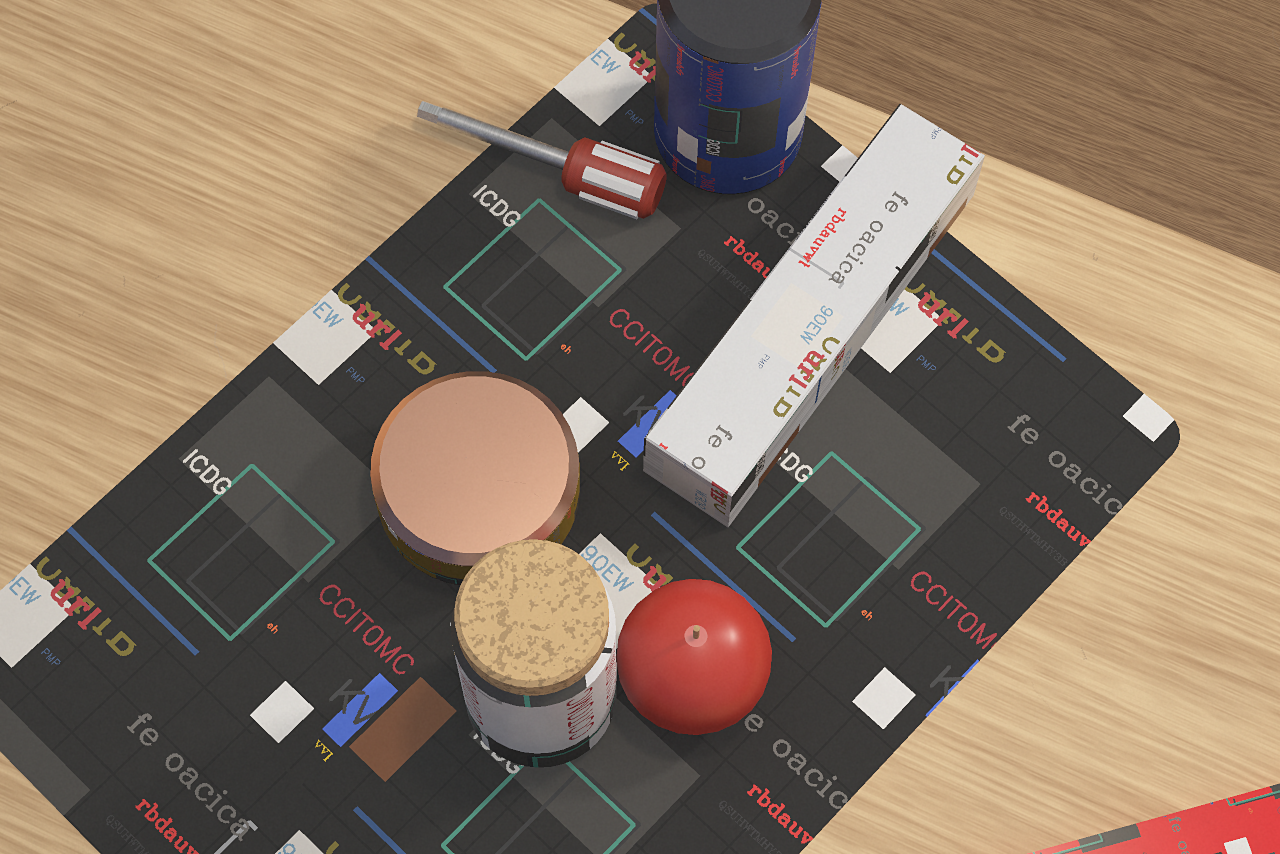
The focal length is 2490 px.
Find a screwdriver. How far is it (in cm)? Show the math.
Location: (581, 166)
Opposite edges: (418, 107), (661, 195)
Apparent size = sqrt((661 - 418)^2 + (195 - 107)^2) = 258 px
Actual size: about 11.5 cm
Depth = focal length * actual size / apparent size = 2490 * 11.5 / 258 = 111.0 cm
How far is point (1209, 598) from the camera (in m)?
1.028
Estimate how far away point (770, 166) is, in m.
1.077
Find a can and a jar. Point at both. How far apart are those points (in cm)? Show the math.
Can: pixel (473, 471), depth: about 100.9 cm
Jar: pixel (536, 652), depth: about 89.6 cm
Offset in the image plane: about 7.0 cm
Depth offset = 100.9 - 89.6 = 11.3 cm
Total distance = sqrt(offset in the image plane^2 + depth offset^2) = sqrt(7.0^2 + 11.3^2) = 13.3 cm
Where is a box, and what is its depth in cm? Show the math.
Location: (811, 315)
Opposite edges: (678, 493), (945, 132)
Apparent size = sqrt((945 - 678)^2 + (493 - 132)^2) = 449 px
Actual size: about 19.4 cm
Depth = focal length * actual size / apparent size = 2490 * 19.4 / 449 = 107.6 cm
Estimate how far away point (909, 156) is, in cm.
105.9
